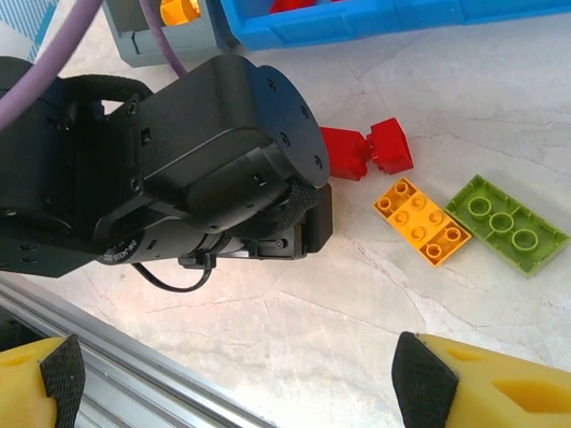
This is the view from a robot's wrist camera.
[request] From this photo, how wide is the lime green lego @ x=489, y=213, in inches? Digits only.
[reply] 1.2
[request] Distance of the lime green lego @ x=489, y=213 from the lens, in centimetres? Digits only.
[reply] 27.0
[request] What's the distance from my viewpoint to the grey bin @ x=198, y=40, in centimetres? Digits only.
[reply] 43.4
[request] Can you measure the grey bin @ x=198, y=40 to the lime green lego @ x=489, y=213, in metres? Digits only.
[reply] 0.311
